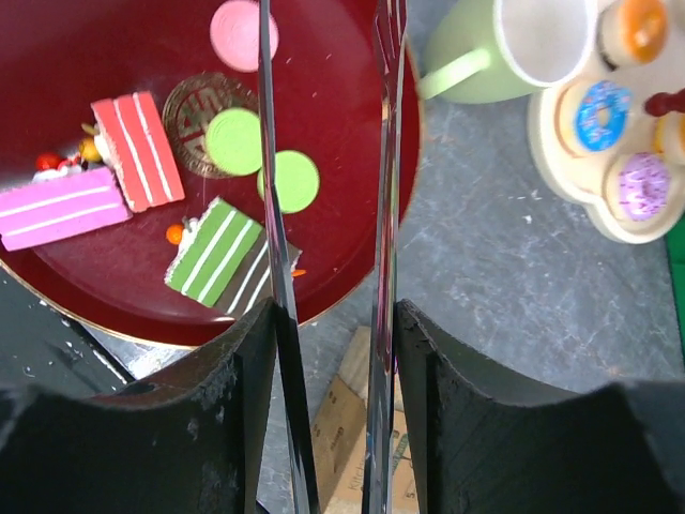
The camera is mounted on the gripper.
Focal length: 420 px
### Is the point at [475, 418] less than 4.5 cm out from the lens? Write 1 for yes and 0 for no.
0

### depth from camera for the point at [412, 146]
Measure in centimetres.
32.5 cm or so.

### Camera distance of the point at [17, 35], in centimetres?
I'd estimate 24.2 cm.

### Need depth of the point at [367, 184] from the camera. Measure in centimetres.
33.7 cm.

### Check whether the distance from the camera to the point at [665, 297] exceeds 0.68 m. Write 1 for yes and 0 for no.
0

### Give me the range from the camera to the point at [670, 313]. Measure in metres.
That's 0.512 m.

